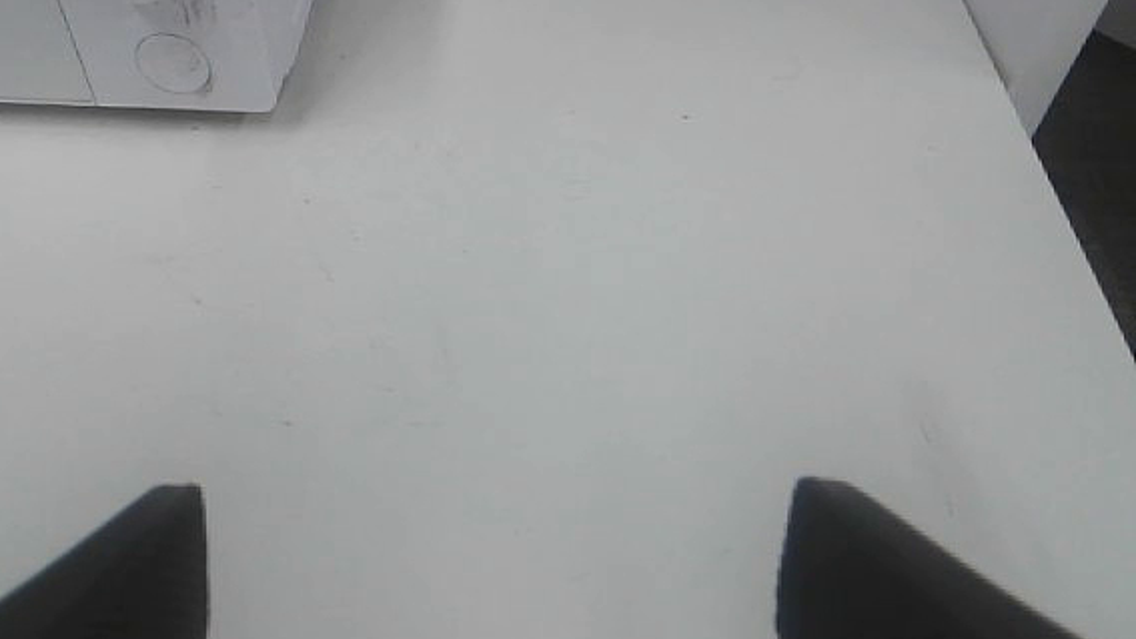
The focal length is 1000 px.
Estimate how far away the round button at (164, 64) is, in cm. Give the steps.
Physical size ~ 3.6 cm
Endpoints: (137, 64), (209, 64)
Size in the image = 209 - 137 = 72 px
Distance from the camera = focal length * physical size / size in the image = 1000 * 3.6 / 72 = 50.0 cm
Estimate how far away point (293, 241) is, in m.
0.48
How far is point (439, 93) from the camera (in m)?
0.56
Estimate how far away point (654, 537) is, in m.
0.38
